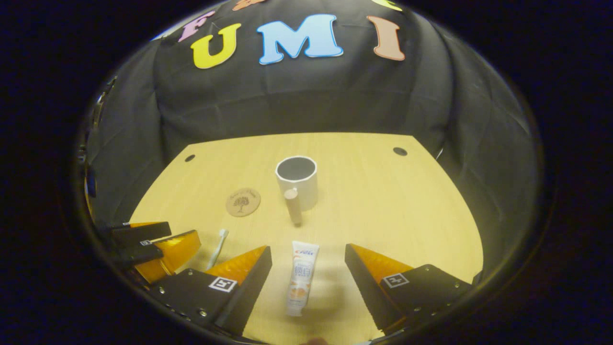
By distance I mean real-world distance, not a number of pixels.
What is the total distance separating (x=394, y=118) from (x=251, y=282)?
0.76 meters

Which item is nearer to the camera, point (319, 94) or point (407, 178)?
point (407, 178)

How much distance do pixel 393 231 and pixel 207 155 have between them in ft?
2.27

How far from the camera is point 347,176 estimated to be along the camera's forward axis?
0.40 metres

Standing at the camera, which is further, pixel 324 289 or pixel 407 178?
pixel 407 178

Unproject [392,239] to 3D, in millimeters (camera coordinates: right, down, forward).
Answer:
(166, 139, 242)

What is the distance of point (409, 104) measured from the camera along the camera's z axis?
0.50 meters

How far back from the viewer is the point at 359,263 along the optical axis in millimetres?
103

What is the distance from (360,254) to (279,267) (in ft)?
0.57

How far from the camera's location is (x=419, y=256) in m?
0.20

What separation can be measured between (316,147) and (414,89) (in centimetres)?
54.7

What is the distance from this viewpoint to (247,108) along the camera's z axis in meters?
0.59

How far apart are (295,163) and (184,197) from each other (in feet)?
1.21

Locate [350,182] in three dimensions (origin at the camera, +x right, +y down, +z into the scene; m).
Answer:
(0.109, 0.017, 0.377)

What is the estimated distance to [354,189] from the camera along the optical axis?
35.8cm

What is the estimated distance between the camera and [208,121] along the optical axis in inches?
24.25

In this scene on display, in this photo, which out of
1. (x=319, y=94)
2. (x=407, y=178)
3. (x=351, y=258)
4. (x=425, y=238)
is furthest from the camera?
(x=319, y=94)

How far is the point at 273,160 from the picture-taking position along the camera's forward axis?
1.563 ft

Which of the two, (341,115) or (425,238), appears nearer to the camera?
(425,238)

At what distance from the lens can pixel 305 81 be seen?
1.629 ft

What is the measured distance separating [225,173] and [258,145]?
19.1 centimetres

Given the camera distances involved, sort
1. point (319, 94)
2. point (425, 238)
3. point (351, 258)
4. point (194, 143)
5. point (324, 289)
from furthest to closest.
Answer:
point (194, 143) > point (319, 94) > point (425, 238) > point (324, 289) > point (351, 258)

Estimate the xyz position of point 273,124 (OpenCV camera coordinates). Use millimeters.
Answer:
(-151, -268, 645)
